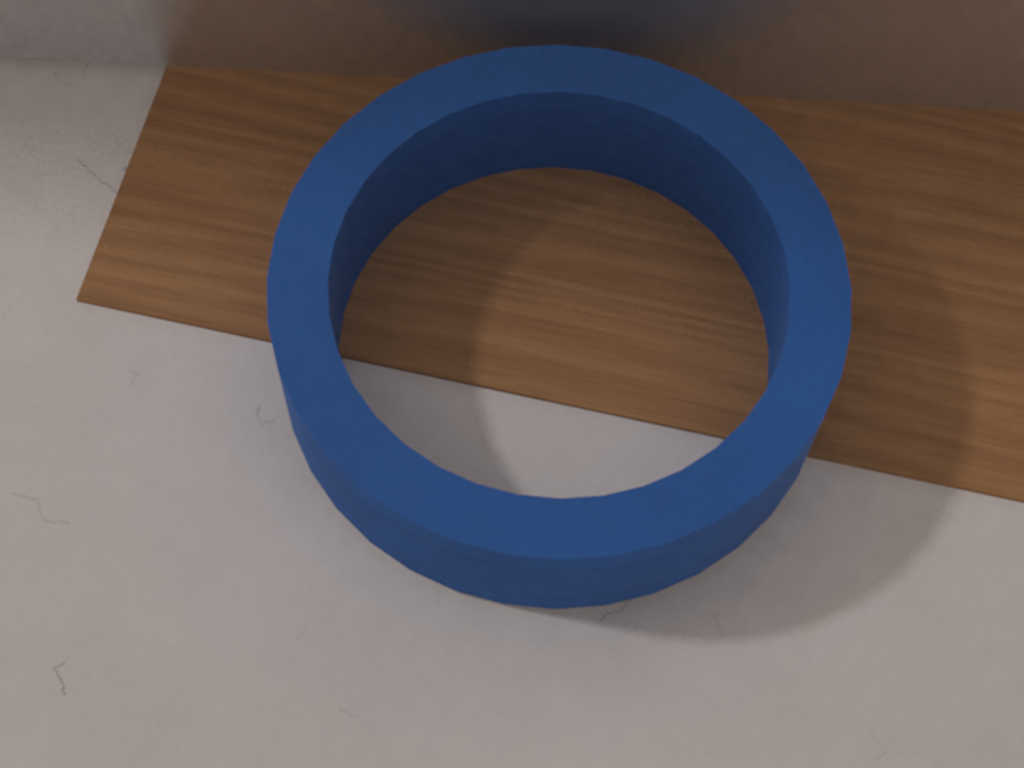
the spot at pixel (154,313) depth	0.303 m
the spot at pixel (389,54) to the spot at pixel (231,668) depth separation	0.043 m
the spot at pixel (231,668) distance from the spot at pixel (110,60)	0.123 m
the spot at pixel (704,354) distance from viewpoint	0.301 m
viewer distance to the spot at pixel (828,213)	0.286 m
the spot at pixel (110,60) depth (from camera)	0.326 m
